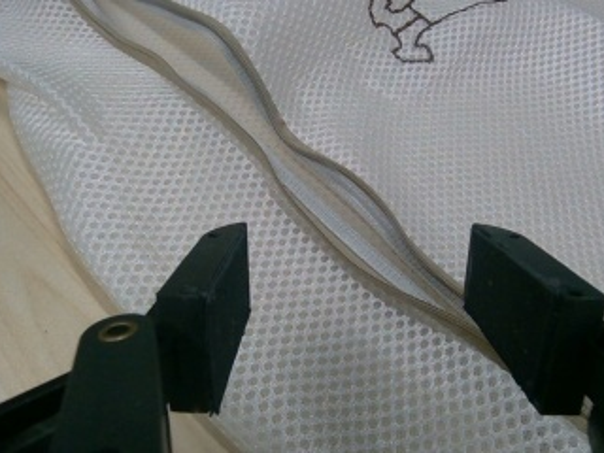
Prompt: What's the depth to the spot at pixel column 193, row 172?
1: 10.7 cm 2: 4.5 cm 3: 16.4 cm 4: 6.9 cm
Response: 3

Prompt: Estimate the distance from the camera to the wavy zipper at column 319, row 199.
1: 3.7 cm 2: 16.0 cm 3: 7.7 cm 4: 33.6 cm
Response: 2

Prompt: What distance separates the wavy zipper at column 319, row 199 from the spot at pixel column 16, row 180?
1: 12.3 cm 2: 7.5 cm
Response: 1

